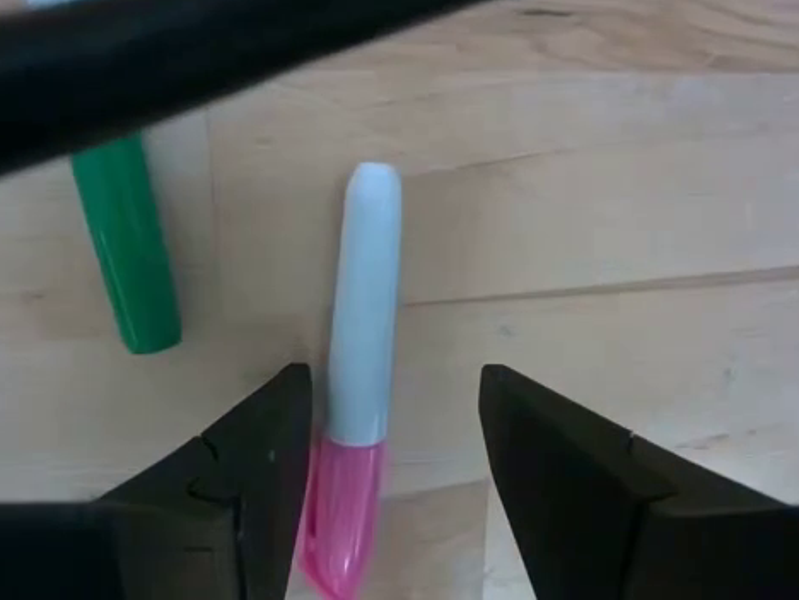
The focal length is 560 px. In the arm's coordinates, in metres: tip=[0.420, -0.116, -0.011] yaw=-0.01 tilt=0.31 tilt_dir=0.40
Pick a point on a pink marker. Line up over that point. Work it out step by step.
Pink marker: pixel (349, 453)
Spot straight below the gripper: (401, 394)
Gap right in the image ≈ -0.013 m
Gap up in the image ≈ -0.006 m
Image right, in the arm's axes = (cos(yaw), sin(yaw)) = (cos(-0.01), sin(-0.01)) = (1.000, -0.010)
Image up, in the arm's axes = (-sin(yaw), cos(yaw)) = (0.010, 1.000)
Move = gap right × image right + gap up × image up = -0.013 × (1.000, -0.010) + (-0.006) × (0.010, 1.000) = (-0.013, -0.006) m
New position = tip + move = (0.420, -0.116) + (-0.013, -0.006) = (0.407, -0.122) m
Length of the move = √((-0.013)² + (-0.006)²) = 0.014 m
Lined up before moving (within 0.02 m)? 0.014 < 0.02, so yes
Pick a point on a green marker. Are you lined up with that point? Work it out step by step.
Green marker: pixel (110, 166)
Spot straight below the gripper: (401, 394)
Gap right in the image ≈ -0.048 m
Gap up in the image ≈ 0.044 m
Image right, in the arm's axes = (cos(yaw), sin(yaw)) = (cos(-0.01), sin(-0.01)) = (1.000, -0.010)
Image up, in the arm's axes = (-sin(yaw), cos(yaw)) = (0.010, 1.000)
Move = gap right × image right + gap up × image up = -0.048 × (1.000, -0.010) + 0.044 × (0.010, 1.000) = (-0.048, 0.044) m
New position = tip + move = (0.420, -0.116) + (-0.048, 0.044) = (0.372, -0.072) m
Length of the move = √((-0.048)² + 0.044²) = 0.065 m
Lined up (within 0.02 m)? 0.065 ≥ 0.02, so no
